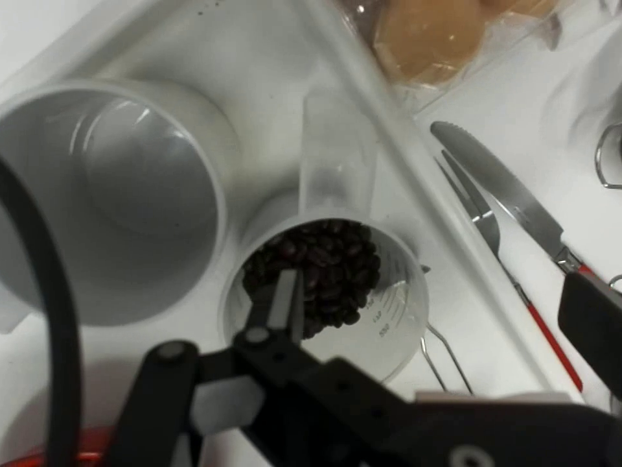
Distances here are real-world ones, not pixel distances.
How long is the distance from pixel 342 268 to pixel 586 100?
0.161 metres

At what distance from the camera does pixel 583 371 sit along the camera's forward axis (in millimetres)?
313

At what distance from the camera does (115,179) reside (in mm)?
243

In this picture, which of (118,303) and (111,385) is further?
(111,385)

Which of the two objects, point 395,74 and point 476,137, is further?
point 476,137

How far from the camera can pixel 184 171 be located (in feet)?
0.803

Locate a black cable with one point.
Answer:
(59,305)

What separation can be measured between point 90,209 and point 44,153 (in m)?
0.044

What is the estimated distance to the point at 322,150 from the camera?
250mm

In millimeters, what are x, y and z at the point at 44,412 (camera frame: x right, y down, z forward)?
(-154, 104, 286)

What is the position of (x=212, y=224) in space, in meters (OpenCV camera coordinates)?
(-0.048, -0.004, 0.235)

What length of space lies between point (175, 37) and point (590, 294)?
20.3 cm

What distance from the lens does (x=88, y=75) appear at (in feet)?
0.723

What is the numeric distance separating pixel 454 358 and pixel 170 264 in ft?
0.615

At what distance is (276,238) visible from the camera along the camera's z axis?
0.225 m

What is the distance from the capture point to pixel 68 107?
0.637 feet

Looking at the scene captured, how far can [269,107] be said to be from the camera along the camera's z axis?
0.240 meters

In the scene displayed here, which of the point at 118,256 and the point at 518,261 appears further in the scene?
the point at 518,261
